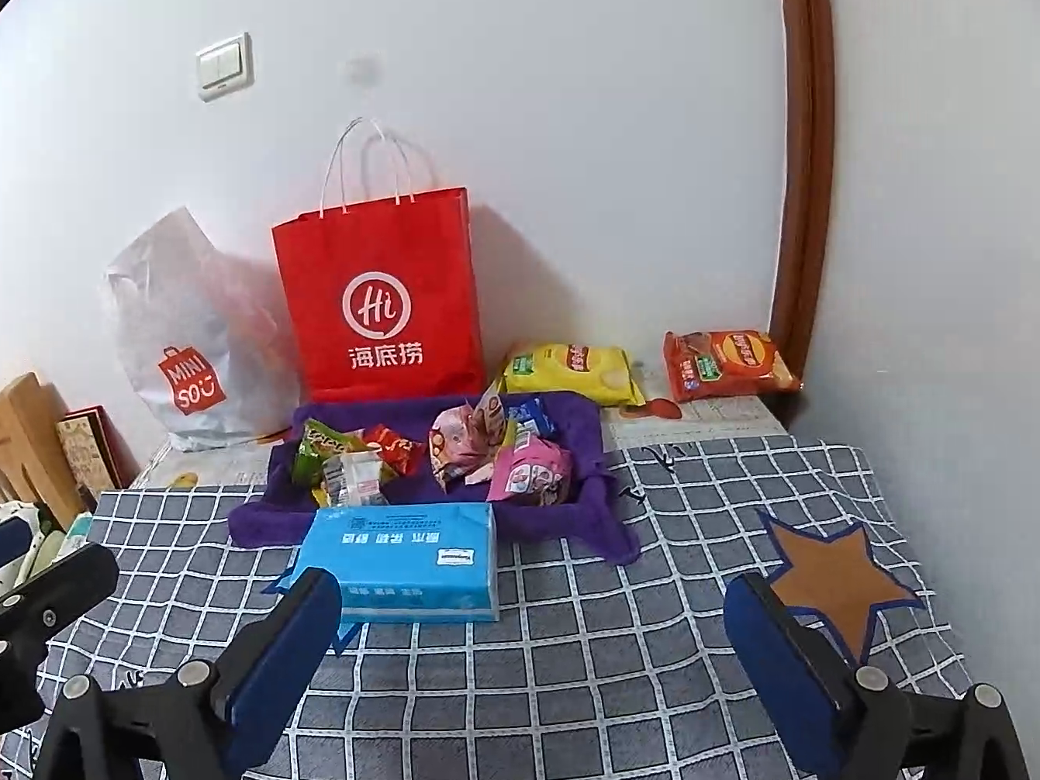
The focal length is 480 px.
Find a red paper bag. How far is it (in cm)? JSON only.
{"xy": [378, 285], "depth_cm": 51.1}
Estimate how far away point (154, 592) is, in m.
0.356
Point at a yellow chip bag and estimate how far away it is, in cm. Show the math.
Position in the image: (599, 373)
Edge pixels: (506, 369), (631, 378)
Span in the image = √((631 − 506)² + (378 − 369)²) = 125 px
Real span ≈ 16.3 cm
Distance = focal length × real span ÷ span in the image = 480 × 16.3 ÷ 125 = 62.6 cm
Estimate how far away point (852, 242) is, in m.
0.495
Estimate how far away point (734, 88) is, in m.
0.481
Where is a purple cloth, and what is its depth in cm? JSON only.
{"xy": [275, 520], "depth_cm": 40.1}
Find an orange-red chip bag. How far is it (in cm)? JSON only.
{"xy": [727, 363], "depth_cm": 62.5}
